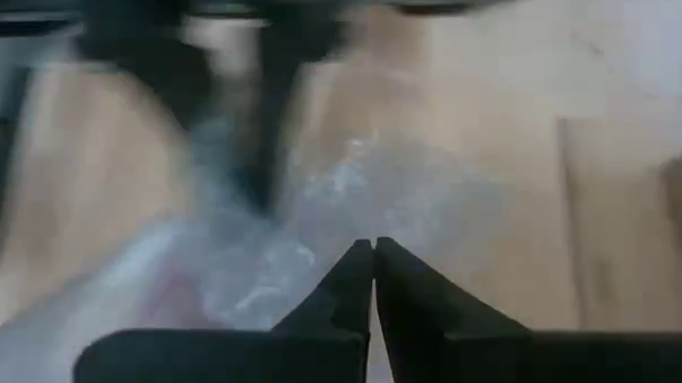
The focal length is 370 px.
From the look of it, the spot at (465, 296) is seven centimetres from the camera.
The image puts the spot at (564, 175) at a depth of twenty-six centimetres.
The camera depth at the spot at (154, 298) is twenty-two centimetres.
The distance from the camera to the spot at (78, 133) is twenty-four centimetres.
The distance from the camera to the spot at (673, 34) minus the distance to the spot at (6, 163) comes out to seven centimetres.
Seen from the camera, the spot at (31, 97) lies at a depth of twenty-four centimetres.
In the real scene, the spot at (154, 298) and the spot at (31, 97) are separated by sixteen centimetres, point to point.
